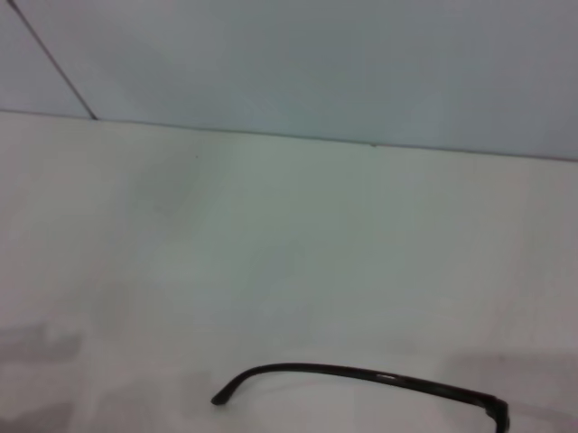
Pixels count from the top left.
What's the depth of pixel <534, 177> in this frame in inches? Leave out the unit.

13.5

Determine whether pixel <487, 406> or pixel <439, 97> is closer to the camera.

pixel <487, 406>

Pixel <428, 419> — depth in inches? Leave out the unit.

10.6

Say whether pixel <12, 382> is located less than 7 inches from the camera that shot this.

No

